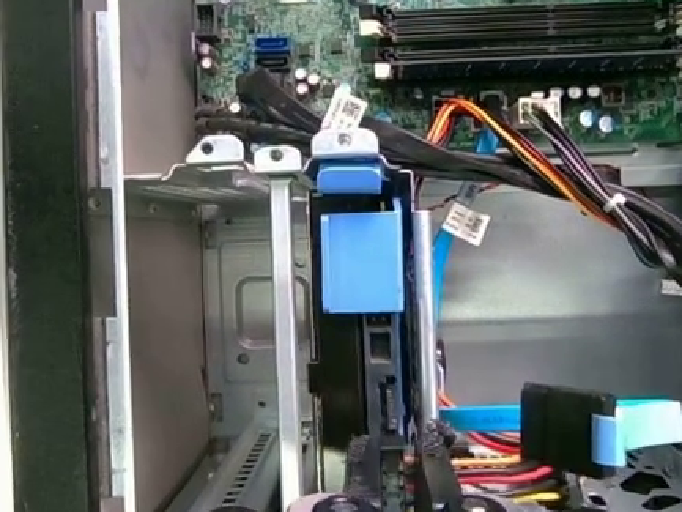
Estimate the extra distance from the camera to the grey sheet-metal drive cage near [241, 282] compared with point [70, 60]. 17.3 cm
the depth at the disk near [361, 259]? 16.2 cm
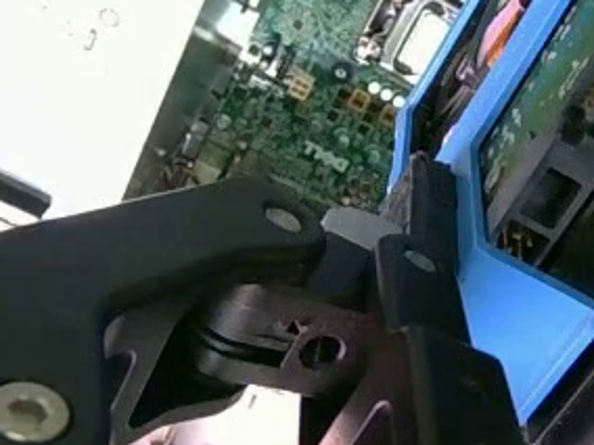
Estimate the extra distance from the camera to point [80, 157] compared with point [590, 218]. 20.9 cm
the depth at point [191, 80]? 37.6 cm
